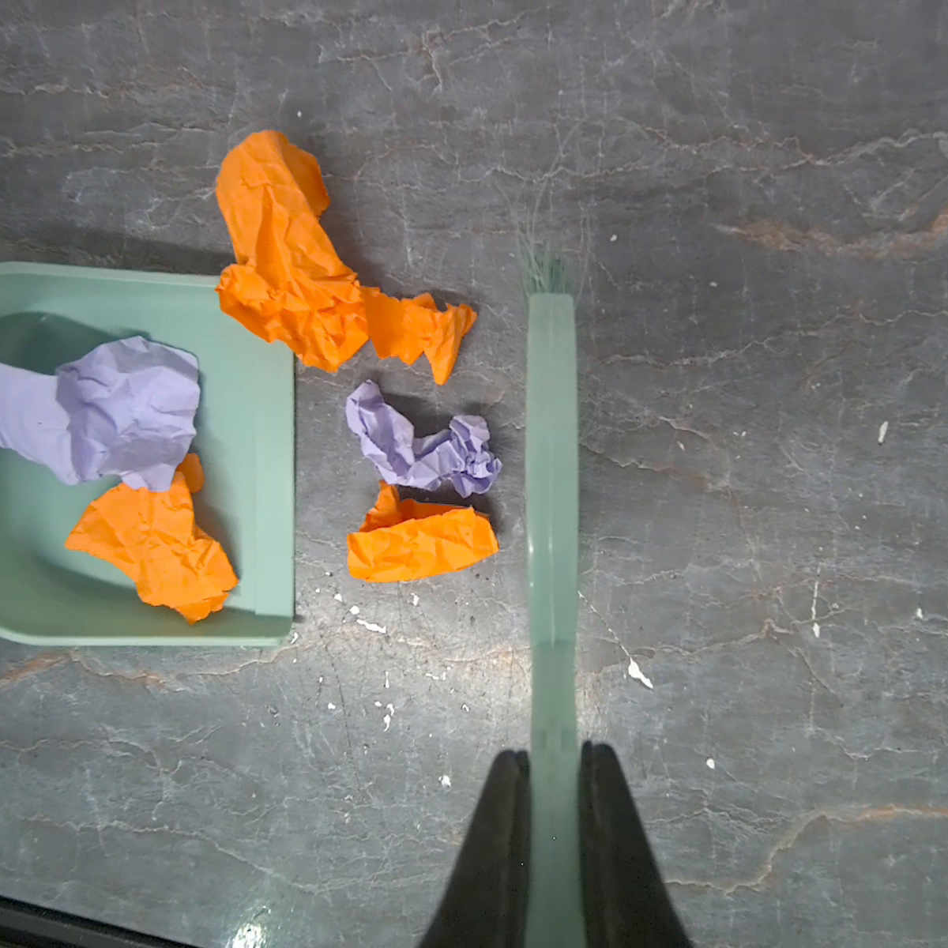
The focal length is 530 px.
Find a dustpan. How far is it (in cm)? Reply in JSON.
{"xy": [28, 314], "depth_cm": 21.7}
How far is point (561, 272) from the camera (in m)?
0.226
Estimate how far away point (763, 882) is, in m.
0.261
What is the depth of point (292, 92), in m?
0.216
